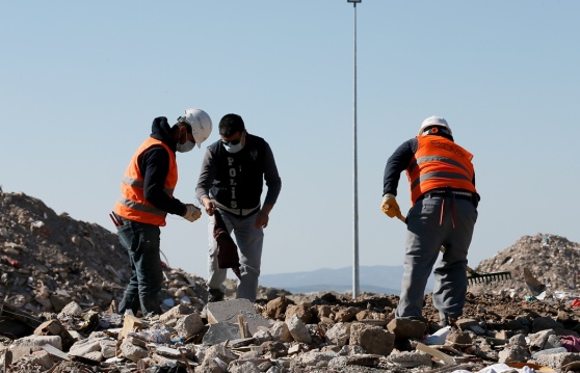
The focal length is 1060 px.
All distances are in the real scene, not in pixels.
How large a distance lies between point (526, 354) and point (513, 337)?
332 millimetres

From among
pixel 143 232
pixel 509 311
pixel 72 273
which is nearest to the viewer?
pixel 143 232

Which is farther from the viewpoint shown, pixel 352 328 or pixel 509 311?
pixel 509 311

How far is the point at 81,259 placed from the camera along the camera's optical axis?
695 inches

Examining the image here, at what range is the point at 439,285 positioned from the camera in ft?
29.4

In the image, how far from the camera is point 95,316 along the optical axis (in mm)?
8789

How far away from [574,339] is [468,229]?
1.38 m

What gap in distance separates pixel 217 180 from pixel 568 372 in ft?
14.1

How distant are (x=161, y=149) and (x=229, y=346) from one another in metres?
2.25

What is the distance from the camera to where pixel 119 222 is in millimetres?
9305

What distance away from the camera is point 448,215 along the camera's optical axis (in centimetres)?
856

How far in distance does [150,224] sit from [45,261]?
8321mm

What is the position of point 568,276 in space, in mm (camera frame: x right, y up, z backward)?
(4995, -1625, -19048)

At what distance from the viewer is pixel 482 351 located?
24.7 ft

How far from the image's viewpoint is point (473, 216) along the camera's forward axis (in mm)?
8748

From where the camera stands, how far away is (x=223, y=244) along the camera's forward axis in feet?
32.4

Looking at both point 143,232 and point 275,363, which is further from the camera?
point 143,232

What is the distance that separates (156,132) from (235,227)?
1393mm

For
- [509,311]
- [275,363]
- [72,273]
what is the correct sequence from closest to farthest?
[275,363] < [509,311] < [72,273]

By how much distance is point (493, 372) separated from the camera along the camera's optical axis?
5.95m

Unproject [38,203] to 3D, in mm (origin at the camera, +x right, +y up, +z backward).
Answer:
(-4376, -290, -18501)

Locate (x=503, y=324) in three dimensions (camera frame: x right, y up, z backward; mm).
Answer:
(1826, -1182, -9069)
